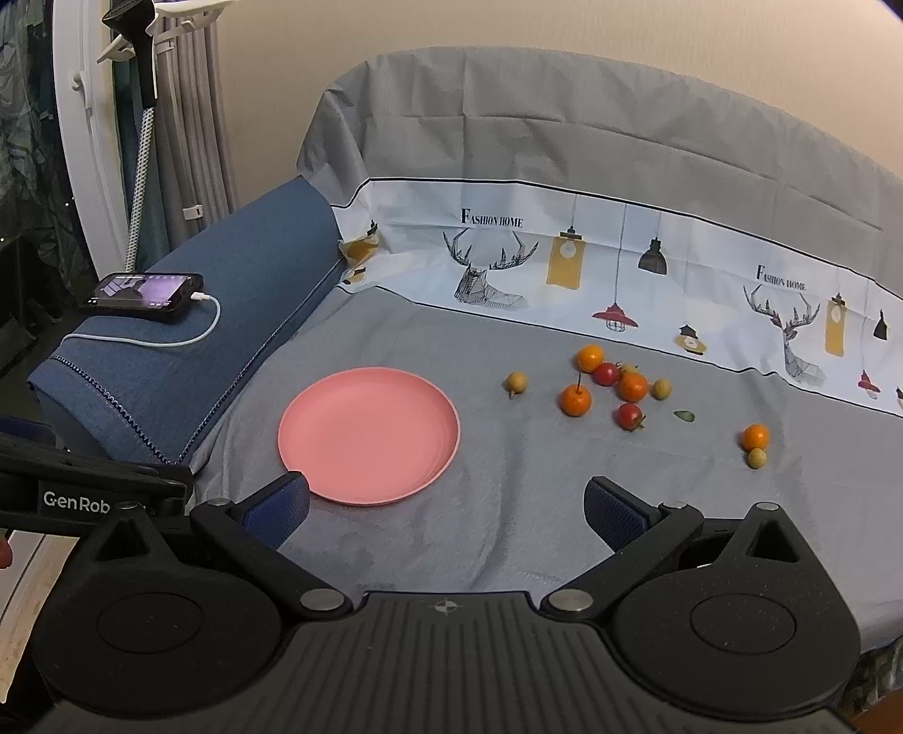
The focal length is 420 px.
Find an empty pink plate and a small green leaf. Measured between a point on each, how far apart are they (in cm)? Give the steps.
Empty pink plate: at (370, 433), depth ≈ 47.1 cm
Small green leaf: at (684, 416), depth ≈ 50.5 cm
Gap in the image plane ≈ 40.8 cm
Depth gap = 50.5 − 47.1 = 3.4 cm
Total distance = √(gap in the image plane² + depth gap²) = √(40.8² + 3.4²) = 40.9 cm
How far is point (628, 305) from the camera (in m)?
0.695
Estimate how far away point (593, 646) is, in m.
0.046
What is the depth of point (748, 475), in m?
0.425
